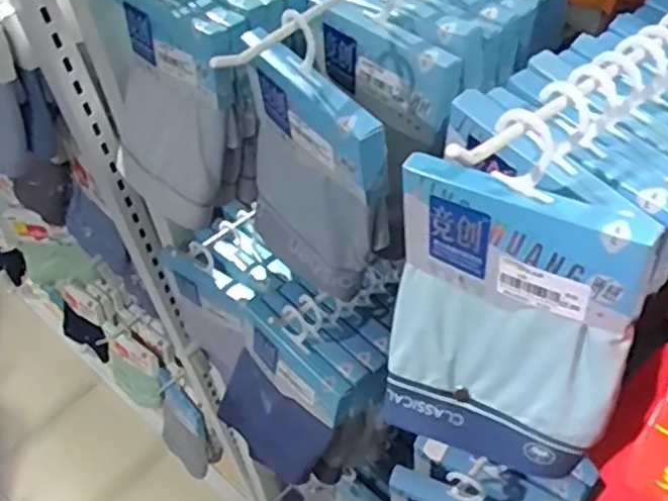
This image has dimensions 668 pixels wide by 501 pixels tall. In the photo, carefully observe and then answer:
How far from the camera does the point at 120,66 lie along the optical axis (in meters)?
0.578

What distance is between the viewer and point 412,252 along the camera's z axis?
398 millimetres

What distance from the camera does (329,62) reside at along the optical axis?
0.507 m

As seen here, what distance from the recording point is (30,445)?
1.931 meters

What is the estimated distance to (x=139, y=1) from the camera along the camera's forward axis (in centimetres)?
52.0

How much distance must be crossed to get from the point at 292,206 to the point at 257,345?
0.617 ft

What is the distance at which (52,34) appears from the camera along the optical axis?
652 millimetres

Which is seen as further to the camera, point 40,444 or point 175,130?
point 40,444

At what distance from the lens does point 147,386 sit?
1439 millimetres

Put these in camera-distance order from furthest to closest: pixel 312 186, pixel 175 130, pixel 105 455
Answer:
pixel 105 455, pixel 175 130, pixel 312 186

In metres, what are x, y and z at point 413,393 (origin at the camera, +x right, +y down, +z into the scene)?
(0.047, 0.085, 0.424)

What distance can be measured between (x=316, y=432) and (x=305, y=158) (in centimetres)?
30.2

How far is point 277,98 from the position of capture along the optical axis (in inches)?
17.94

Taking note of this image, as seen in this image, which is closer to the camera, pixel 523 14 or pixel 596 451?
pixel 596 451

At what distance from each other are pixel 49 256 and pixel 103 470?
0.781 metres

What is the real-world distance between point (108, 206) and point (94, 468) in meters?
1.237

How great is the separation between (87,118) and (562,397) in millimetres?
554

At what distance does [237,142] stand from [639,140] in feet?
0.954

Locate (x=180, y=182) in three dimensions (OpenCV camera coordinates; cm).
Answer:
(-12.5, -5.6, 57.7)

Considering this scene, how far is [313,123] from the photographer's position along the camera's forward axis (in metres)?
0.426

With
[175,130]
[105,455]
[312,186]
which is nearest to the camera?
[312,186]

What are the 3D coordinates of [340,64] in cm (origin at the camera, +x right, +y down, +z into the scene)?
(0.4, -13.0, 49.5)
